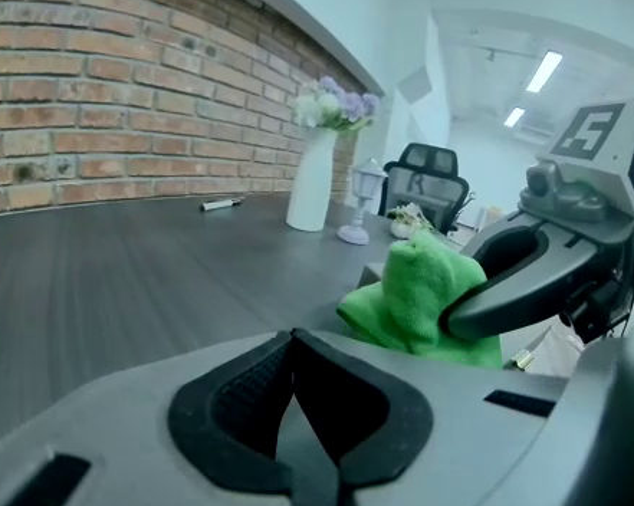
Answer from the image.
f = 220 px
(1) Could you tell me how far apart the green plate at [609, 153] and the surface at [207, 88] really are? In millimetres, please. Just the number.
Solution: Not in the image
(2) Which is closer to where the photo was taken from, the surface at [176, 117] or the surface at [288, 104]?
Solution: surface at [176, 117]
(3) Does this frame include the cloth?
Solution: Yes
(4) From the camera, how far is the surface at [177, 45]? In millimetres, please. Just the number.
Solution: 339
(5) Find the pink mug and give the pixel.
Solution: Pink mug not visible
